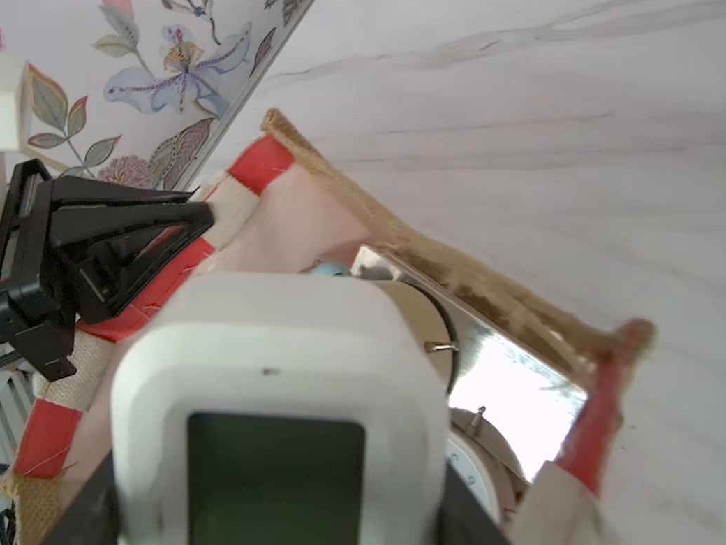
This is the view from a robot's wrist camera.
From the viewpoint of this shot, is the white rectangular alarm clock located at column 277, row 386 under 4.2 centimeters away?
No
Of the spot at column 158, row 126 and the spot at column 284, row 390, which has the smaller depth? Reply in plain English.
Between the spot at column 284, row 390 and the spot at column 158, row 126, the nearer to the camera turns out to be the spot at column 284, row 390.
quick q: the spot at column 58, row 269 under 10 centimeters from the cam?
No
Tell me the distance between the spot at column 58, row 269 and the white rectangular alarm clock located at column 277, row 386. Reply in plain English.
As the crow flies, the spot at column 58, row 269 to the white rectangular alarm clock located at column 277, row 386 is 18.9 centimeters.
Is the distance from the camera to the spot at column 247, row 422 smaller than the distance from the camera to the spot at column 149, row 295?
Yes
nearer the camera? the spot at column 148, row 525 or the spot at column 701, row 51
Reply in plain English.
Comparing how far the spot at column 148, row 525 and the spot at column 701, row 51 are from the camera, the nearer is the spot at column 148, row 525.
I need the actual distance from the spot at column 701, row 51 to the spot at column 148, row 525, not the on-screen one. Reply in plain English.
The Euclidean distance from the spot at column 701, row 51 to the spot at column 148, row 525 measures 50.7 centimeters.
